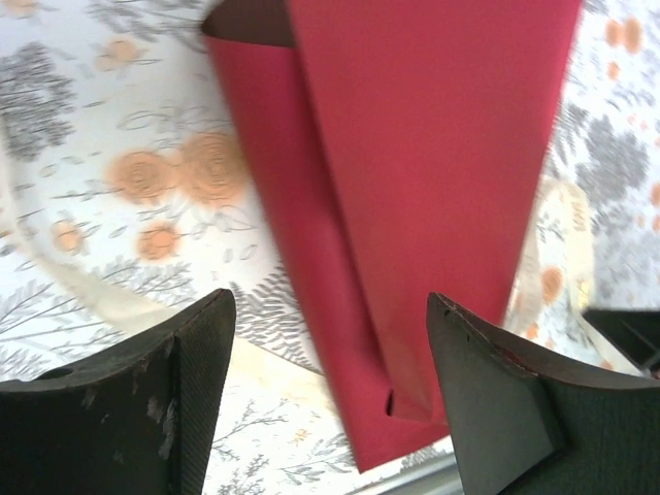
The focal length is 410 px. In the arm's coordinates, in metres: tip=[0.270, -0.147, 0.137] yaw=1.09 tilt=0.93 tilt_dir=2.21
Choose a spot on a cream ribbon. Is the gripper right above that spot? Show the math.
Cream ribbon: at (125, 309)
Where the gripper would land: (232, 268)
Error right in the picture ≈ -0.063 m
Error up in the picture ≈ -0.022 m
Picture right, in the arm's axes = (cos(yaw), sin(yaw)) = (cos(1.09), sin(1.09)) = (0.462, 0.887)
Picture up, in the arm's axes = (-sin(yaw), cos(yaw)) = (-0.887, 0.462)
Move = error right · picture right + error up · picture up = -0.063 · (0.462, 0.887) + (-0.022) · (-0.887, 0.462) = (-0.010, -0.066) m
Goal = tip + move = (0.270, -0.147) + (-0.010, -0.066) = (0.260, -0.213) m
Length of the move = √((-0.010)² + (-0.066)²) = 0.067 m
Lined up (within 0.02 m)? 0.067 ≥ 0.02, so no
